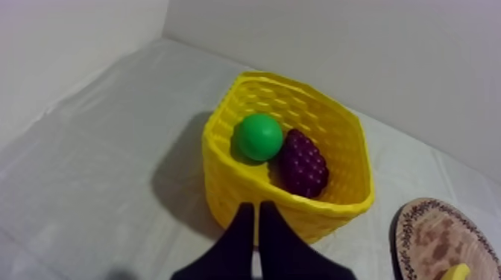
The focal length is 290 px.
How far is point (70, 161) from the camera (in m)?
0.32
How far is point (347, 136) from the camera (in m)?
0.38
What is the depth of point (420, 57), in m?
0.55
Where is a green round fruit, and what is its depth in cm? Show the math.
Position in the image: (258, 135)
Endpoints: (240, 156), (275, 121)
Apparent size = sqrt((275 - 240)**2 + (156 - 121)**2) = 49 px
Real size ~ 6.8 cm
Depth = focal length * real size / apparent size = 290 * 6.8 / 49 = 40.2 cm
